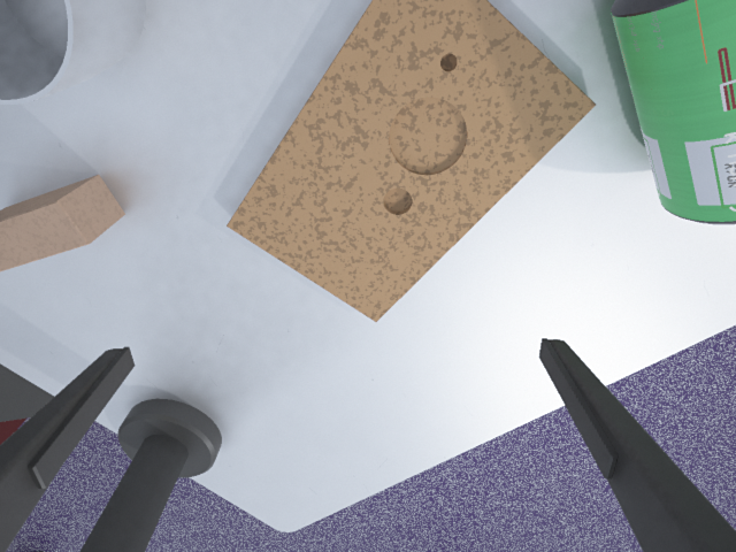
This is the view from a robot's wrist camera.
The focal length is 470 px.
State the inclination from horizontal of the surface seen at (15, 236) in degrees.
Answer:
0
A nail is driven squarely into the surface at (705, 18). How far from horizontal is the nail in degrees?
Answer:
58
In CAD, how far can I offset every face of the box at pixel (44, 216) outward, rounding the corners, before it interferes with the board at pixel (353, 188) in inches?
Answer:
2.9
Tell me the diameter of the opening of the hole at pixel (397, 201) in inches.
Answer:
0.7
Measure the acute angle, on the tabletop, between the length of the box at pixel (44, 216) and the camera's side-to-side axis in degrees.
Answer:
19
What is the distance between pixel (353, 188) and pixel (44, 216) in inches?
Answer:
7.1
